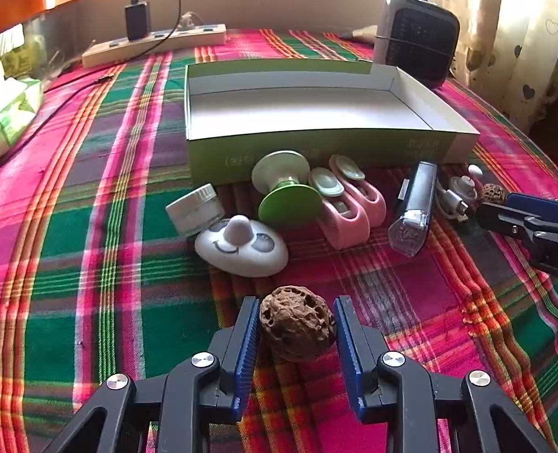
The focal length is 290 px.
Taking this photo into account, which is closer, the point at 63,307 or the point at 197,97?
the point at 63,307

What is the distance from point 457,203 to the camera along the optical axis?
0.545ft

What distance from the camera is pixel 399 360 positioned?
0.070 metres

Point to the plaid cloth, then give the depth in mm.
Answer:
(76, 250), 140 mm

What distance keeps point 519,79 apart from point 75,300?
1.104 metres

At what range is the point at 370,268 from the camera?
148 mm

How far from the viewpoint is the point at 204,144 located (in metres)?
0.151

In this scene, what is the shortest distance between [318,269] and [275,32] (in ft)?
1.770

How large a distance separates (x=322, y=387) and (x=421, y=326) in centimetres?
6.0

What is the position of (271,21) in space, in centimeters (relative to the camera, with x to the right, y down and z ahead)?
(-2.3, -46.8, 54.0)

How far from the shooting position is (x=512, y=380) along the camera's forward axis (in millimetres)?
102

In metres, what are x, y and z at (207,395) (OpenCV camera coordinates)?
(-0.019, 0.044, 0.065)

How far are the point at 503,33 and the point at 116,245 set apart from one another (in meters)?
1.020

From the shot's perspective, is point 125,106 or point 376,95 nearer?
point 125,106

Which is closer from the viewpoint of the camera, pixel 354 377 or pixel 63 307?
pixel 354 377

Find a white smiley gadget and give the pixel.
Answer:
(242, 248)

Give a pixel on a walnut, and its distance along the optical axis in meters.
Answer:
(297,323), 0.098 meters

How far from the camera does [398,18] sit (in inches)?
11.10

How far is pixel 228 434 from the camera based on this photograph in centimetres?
9.2

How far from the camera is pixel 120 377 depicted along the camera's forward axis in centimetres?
6.3

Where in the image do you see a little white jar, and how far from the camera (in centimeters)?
(196, 210), 13.4 centimeters
